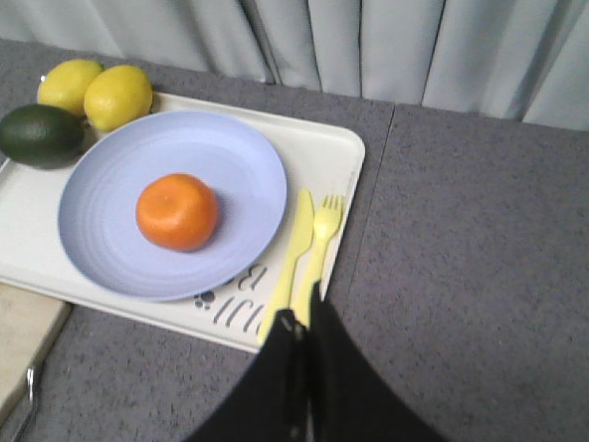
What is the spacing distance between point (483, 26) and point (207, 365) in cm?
40.3

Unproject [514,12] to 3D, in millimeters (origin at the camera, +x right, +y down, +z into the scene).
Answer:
(206, -195, 457)

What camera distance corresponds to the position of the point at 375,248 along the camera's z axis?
1.574 ft

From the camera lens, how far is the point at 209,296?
45.8cm

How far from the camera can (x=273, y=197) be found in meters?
0.509

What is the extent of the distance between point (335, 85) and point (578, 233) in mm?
301

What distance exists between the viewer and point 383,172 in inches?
20.65

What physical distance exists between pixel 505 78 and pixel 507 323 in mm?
255

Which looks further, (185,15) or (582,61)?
(185,15)

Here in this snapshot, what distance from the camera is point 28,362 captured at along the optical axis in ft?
1.385

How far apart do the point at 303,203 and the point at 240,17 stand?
0.206 m

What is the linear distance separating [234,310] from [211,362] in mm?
49

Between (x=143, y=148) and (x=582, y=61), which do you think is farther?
(x=143, y=148)

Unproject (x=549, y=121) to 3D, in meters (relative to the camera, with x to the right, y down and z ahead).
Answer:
(0.281, -0.109, 0.540)

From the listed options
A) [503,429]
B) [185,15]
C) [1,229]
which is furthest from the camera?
[185,15]

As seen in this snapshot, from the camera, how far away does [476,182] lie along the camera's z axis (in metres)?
0.513

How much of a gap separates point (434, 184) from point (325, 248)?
140mm

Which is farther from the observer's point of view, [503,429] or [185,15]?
[185,15]

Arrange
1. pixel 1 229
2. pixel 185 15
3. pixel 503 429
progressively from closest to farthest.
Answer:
pixel 503 429 < pixel 1 229 < pixel 185 15

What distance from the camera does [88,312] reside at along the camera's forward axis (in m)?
0.459

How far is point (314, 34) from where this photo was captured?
0.520 metres

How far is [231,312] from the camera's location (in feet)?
1.472

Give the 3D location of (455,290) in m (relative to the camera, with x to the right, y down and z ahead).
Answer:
(0.148, 0.064, 0.455)
